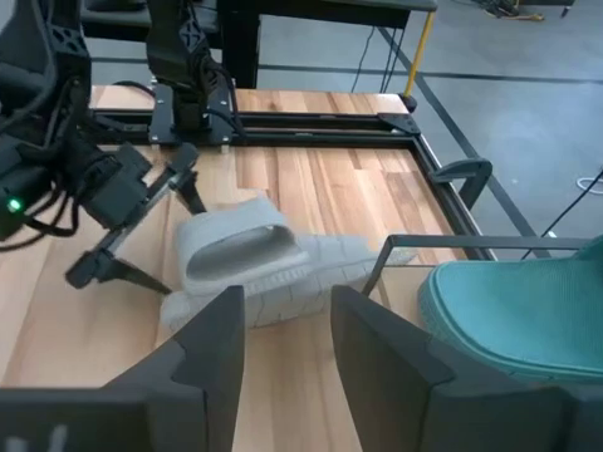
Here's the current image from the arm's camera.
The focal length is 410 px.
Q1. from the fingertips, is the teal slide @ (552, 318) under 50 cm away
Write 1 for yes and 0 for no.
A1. 1

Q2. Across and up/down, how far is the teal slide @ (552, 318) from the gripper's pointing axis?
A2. right 18.4 cm and down 9.1 cm

